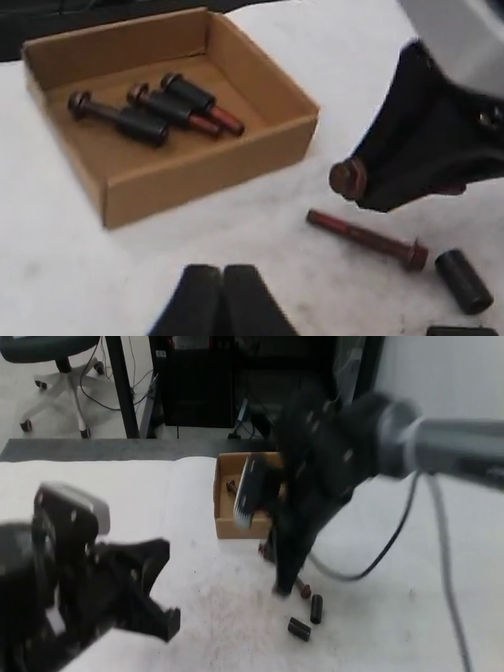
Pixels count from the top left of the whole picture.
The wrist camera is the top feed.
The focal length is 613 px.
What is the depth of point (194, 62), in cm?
50.6
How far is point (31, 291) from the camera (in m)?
0.330
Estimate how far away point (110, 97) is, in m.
0.459
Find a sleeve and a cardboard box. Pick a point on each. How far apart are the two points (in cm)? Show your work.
Sleeve: pixel (463, 280), depth ≈ 35.0 cm
Cardboard box: pixel (209, 166), depth ≈ 37.5 cm
Gap across the image ≈ 15.7 cm
Depth gap = 37.5 - 35.0 = 2.5 cm
Straight-line distance = sqrt(gap across the image^2 + depth gap^2) = sqrt(15.7^2 + 2.5^2) = 15.9 cm
